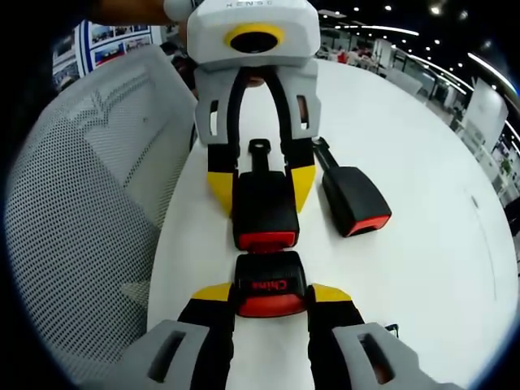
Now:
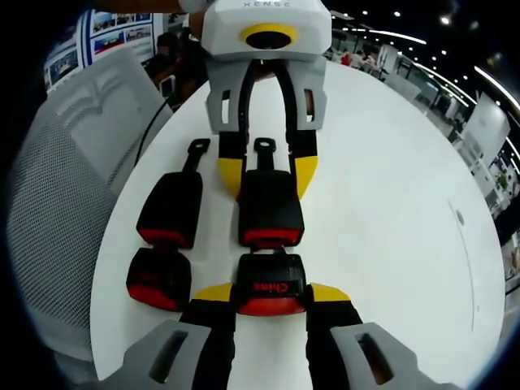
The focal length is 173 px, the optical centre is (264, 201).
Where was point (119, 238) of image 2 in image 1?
[184, 247]
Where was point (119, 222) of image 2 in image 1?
[178, 228]
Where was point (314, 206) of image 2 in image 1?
hidden
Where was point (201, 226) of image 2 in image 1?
hidden
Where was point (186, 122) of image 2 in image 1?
hidden
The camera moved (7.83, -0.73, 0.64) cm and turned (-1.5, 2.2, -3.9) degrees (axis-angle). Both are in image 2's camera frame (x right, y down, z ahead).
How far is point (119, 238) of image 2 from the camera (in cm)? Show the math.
Match in image 1: (184, 247)
Lens distortion: too large to triangulate
Estimated depth ≈ 14.0 cm
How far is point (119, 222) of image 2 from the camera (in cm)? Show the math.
Match in image 1: (178, 228)
Lens distortion: too large to triangulate
Estimated depth ≈ 15.1 cm
